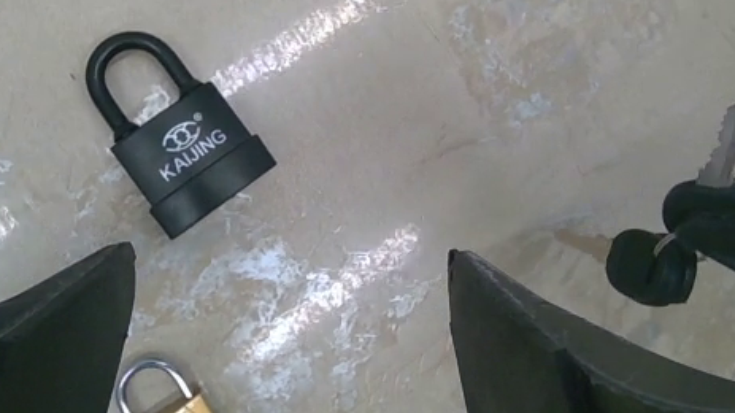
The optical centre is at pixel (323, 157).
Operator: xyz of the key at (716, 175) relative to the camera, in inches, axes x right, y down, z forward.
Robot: (5.2, 0.2, 8.1)
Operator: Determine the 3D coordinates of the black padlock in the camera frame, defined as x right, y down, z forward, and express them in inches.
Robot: (-2.1, 0.0, 10.3)
